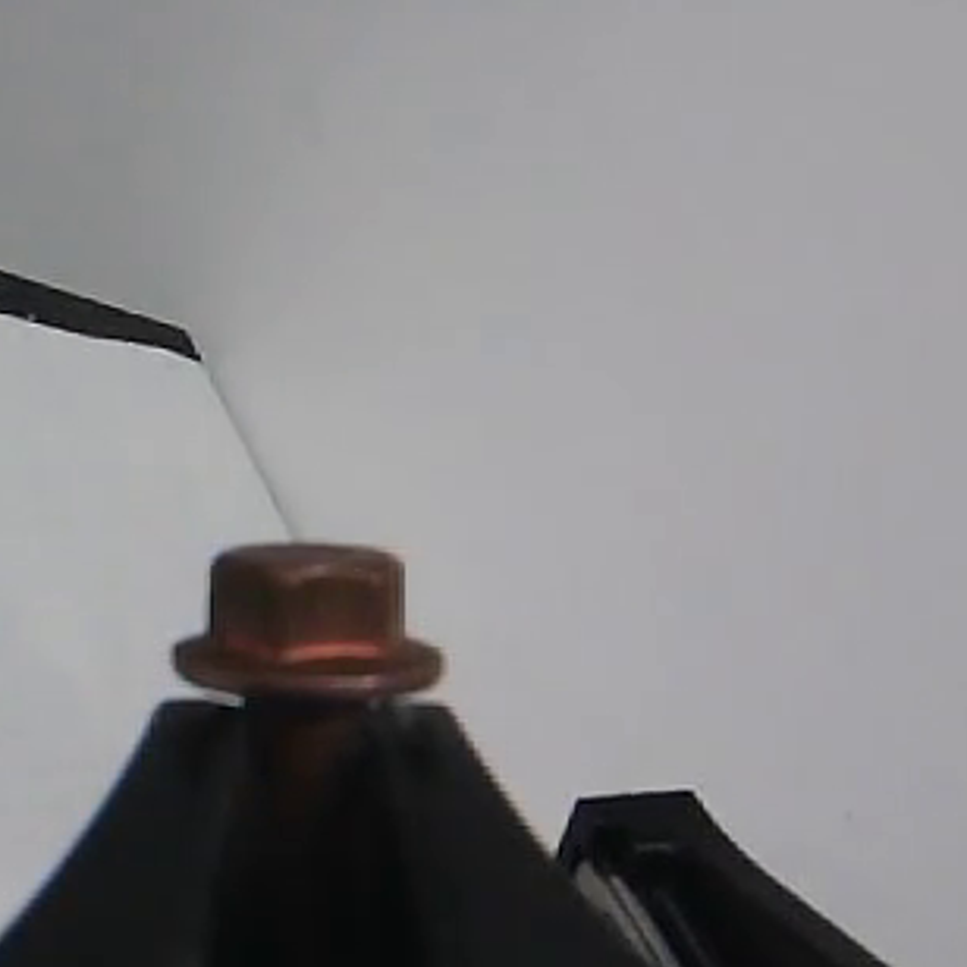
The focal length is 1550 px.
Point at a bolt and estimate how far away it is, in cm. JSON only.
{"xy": [309, 623], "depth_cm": 10.6}
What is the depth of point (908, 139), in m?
0.71
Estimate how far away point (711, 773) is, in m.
0.74
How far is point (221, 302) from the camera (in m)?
0.91
